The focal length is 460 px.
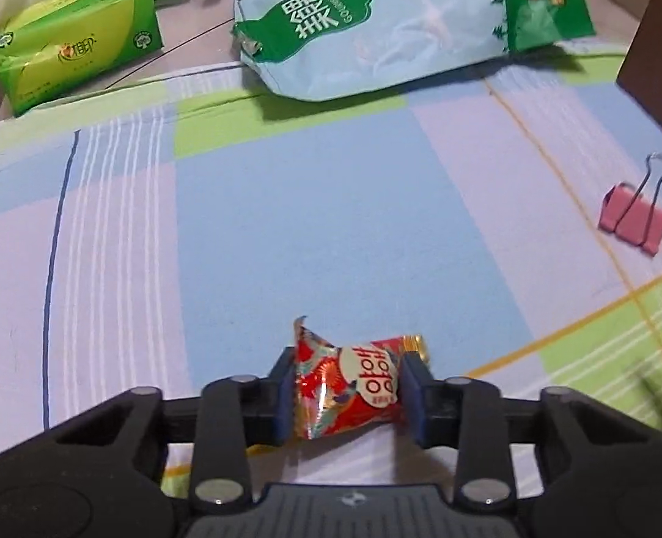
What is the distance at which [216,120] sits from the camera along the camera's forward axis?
264 mm

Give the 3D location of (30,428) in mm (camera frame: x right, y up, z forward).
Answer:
(-133, -71, 160)

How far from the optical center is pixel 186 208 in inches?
8.88

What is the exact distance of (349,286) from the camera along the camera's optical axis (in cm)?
20.2

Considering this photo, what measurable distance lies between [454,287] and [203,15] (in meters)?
0.33

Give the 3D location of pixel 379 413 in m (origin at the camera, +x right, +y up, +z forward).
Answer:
(0.016, -0.049, 0.149)

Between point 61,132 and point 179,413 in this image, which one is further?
point 61,132

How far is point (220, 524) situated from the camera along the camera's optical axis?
0.180 feet

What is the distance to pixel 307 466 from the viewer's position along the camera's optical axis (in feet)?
0.52

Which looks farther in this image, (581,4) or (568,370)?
(581,4)

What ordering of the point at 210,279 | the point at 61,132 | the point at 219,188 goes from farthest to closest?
the point at 61,132 > the point at 219,188 > the point at 210,279

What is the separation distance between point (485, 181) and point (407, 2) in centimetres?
14.8

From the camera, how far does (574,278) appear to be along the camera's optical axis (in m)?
0.20

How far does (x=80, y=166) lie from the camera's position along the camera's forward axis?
0.798 ft

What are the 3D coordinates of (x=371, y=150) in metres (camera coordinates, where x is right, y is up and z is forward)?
(0.023, 0.066, 0.249)

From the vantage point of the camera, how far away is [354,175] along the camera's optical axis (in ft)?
0.78

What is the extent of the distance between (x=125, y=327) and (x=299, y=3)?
0.887 ft

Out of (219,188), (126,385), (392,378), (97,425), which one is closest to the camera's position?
(97,425)

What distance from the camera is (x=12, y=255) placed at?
0.684ft

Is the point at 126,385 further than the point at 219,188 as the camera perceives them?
No

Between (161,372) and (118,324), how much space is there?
33mm

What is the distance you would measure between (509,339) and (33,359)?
218mm
